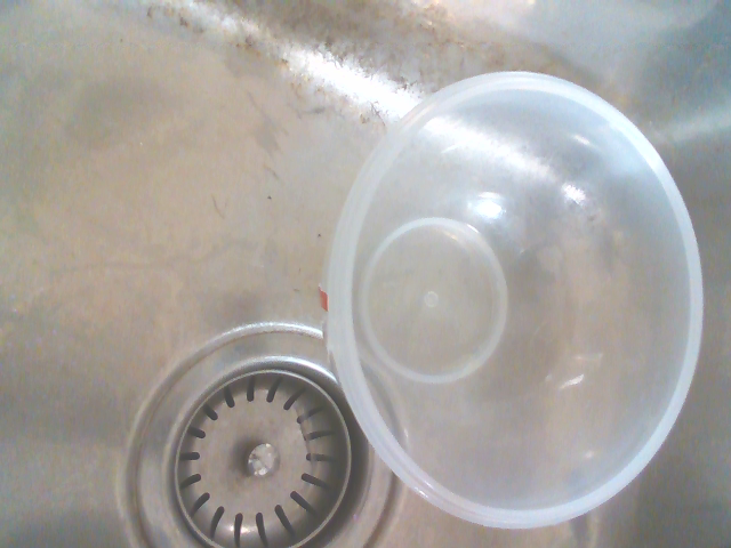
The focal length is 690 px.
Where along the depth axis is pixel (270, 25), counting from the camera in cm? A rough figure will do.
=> 27 cm.
